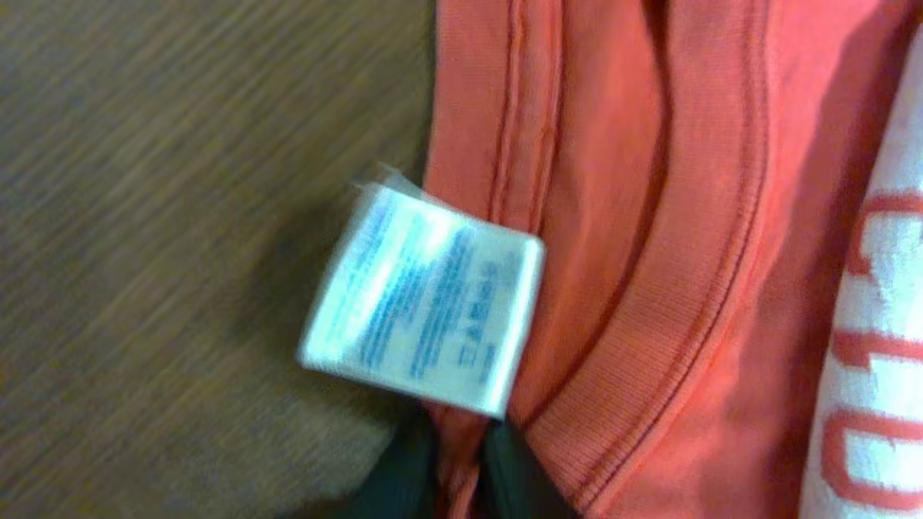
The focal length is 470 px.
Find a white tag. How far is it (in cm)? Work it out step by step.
Position in the image: (421, 316)
Edge pixels: (328, 271), (527, 330)
Size in pixels = sqrt((527 - 328)^2 + (330 - 271)^2) = 208 px
Actual size ≈ 3.6 cm
Depth = focal length * actual size / size in pixels = 470 * 3.6 / 208 = 8.1 cm
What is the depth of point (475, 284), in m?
0.08
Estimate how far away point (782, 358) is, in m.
0.10
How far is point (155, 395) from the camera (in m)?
0.10
